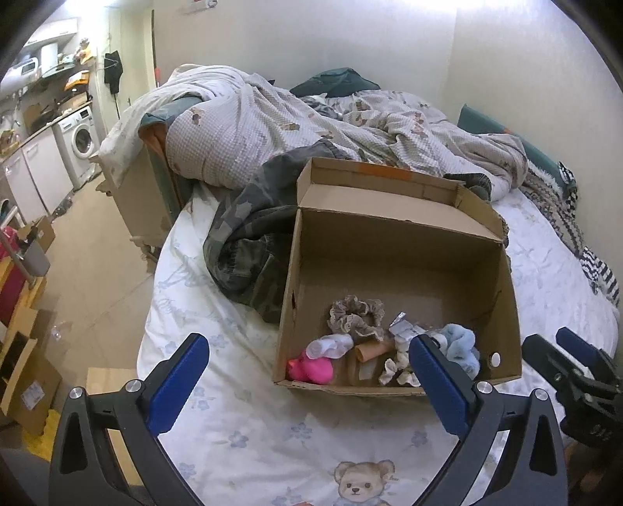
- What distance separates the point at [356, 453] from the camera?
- around 20.4 cm
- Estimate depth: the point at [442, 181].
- around 38.6 cm
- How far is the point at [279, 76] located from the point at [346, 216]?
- around 153.0 cm
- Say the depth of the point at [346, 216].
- around 26.1 cm
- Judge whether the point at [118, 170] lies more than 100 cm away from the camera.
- no
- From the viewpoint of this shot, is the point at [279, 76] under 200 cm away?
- yes
